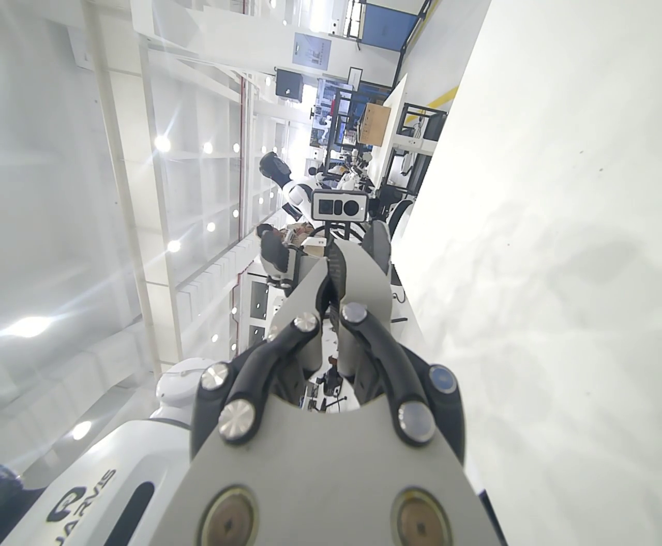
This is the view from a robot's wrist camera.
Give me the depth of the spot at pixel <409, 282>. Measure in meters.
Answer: Approximately 0.500 m.
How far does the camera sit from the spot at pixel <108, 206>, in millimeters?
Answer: Approximately 2775 mm.
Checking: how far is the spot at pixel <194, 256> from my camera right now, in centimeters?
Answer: Approximately 432.4 cm.
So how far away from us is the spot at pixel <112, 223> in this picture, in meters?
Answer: Approximately 2.862 m.
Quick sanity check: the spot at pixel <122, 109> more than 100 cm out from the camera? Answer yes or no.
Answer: Yes.
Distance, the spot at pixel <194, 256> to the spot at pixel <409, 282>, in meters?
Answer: Approximately 4.738 m.
